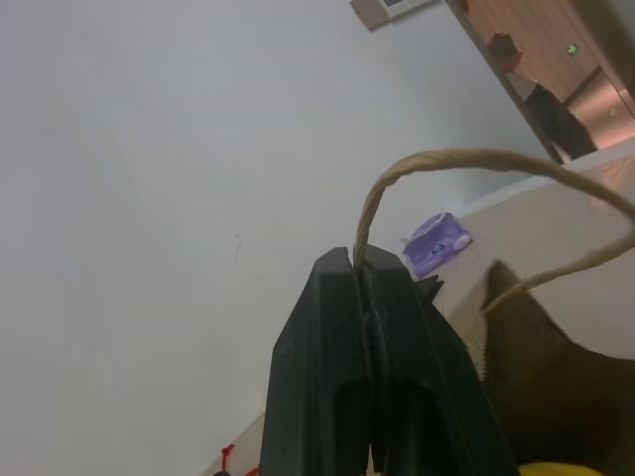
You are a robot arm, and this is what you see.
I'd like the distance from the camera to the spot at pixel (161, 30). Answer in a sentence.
The range from the camera to the spot at pixel (161, 30) is 78.1 cm.
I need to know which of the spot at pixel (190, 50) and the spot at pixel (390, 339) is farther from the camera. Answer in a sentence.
Of the spot at pixel (190, 50) and the spot at pixel (390, 339), the camera is farther from the spot at pixel (190, 50).
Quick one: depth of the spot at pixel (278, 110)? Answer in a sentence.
By my estimate, the spot at pixel (278, 110) is 82.3 cm from the camera.
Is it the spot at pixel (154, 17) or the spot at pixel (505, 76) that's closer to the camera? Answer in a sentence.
Of the spot at pixel (154, 17) and the spot at pixel (505, 76), the one in front from the camera's view is the spot at pixel (154, 17).
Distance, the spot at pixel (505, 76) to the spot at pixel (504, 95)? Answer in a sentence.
The estimated distance from the spot at pixel (504, 95) to the spot at pixel (505, 76) is 7.5 cm.
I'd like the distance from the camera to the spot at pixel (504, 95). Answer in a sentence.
The spot at pixel (504, 95) sits 117.5 cm from the camera.
